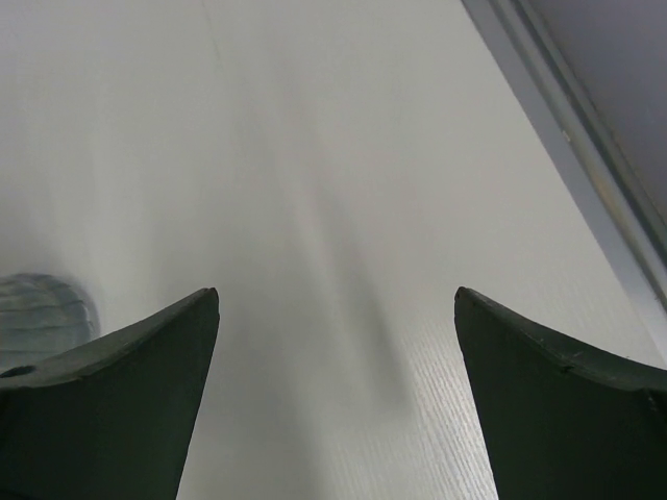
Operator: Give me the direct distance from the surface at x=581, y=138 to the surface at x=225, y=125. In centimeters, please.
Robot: Roughly 28.2 cm.
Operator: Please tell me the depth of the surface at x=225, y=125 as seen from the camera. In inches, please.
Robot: Around 13.1 in.
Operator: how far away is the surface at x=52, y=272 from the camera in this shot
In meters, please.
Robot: Somewhere near 0.313 m.
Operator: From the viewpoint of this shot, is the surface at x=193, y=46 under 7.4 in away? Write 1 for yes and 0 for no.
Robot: 0
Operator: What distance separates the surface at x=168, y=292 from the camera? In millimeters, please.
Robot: Maybe 300 mm.
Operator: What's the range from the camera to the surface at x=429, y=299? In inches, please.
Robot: 11.1 in, roughly.
